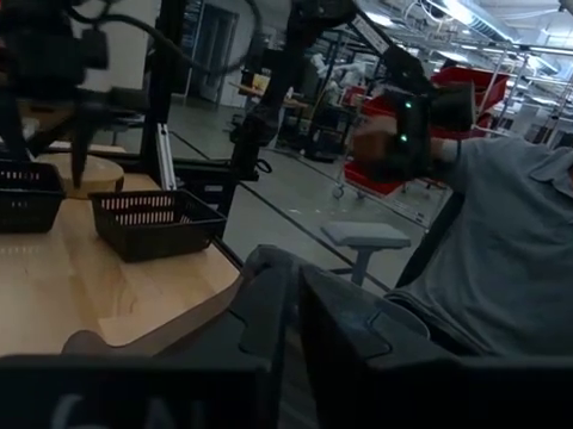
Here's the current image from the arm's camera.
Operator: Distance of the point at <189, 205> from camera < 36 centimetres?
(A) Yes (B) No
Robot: (B)
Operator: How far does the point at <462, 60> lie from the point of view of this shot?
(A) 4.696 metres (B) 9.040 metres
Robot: (A)
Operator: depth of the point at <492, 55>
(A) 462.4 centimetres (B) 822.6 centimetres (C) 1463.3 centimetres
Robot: (A)
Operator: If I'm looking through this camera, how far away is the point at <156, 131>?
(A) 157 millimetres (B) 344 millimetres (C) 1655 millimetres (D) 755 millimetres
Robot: (D)
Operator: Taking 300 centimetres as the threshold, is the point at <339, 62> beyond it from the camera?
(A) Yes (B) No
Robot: (A)
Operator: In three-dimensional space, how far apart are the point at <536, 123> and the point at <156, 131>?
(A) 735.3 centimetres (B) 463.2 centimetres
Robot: (B)
